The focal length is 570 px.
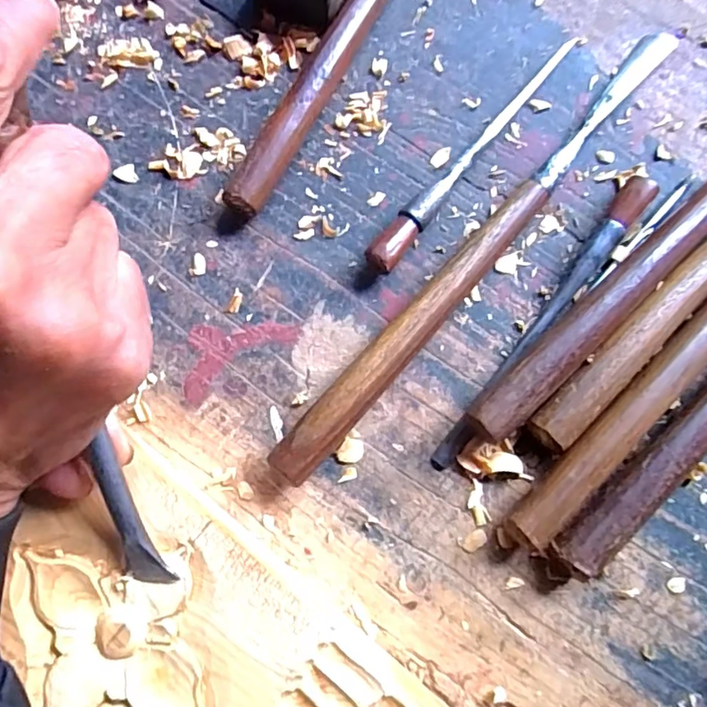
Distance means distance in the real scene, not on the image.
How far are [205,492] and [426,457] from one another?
9.1cm

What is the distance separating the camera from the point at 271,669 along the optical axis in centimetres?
19.5

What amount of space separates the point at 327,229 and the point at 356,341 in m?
0.053

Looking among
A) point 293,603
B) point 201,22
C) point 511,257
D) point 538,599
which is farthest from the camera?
point 201,22

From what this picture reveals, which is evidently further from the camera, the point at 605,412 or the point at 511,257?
the point at 511,257

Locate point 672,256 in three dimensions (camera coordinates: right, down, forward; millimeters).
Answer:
(133, -40, 239)

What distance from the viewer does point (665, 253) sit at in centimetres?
23.7

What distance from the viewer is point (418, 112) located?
10.58 inches

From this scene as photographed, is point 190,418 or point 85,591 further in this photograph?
point 190,418

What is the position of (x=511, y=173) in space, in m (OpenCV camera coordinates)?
(0.073, -0.082, 0.262)

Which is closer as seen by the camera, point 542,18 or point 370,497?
point 370,497

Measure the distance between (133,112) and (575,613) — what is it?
29.1 centimetres

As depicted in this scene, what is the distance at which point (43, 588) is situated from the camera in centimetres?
20.0

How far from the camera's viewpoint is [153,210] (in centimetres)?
26.0

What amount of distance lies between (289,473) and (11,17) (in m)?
0.162

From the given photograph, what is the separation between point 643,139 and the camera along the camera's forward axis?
26.4 centimetres

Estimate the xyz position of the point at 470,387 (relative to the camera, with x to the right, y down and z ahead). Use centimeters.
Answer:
(5.0, 1.4, 24.2)

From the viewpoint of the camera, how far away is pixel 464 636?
0.732 ft

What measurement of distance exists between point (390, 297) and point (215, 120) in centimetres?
11.8

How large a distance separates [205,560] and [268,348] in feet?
0.290

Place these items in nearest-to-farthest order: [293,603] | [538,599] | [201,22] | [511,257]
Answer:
[293,603]
[538,599]
[511,257]
[201,22]

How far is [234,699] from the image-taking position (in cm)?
19.3

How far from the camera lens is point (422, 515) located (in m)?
0.232
